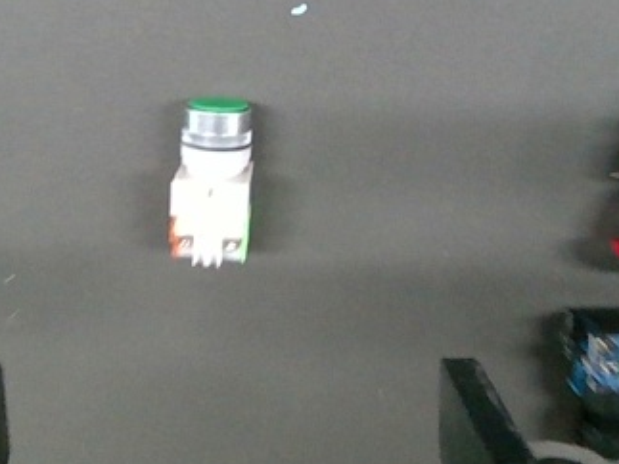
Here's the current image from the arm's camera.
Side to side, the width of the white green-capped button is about 3.0 cm.
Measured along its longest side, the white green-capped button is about 6.6 cm.
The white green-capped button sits 28.5 cm from the camera.
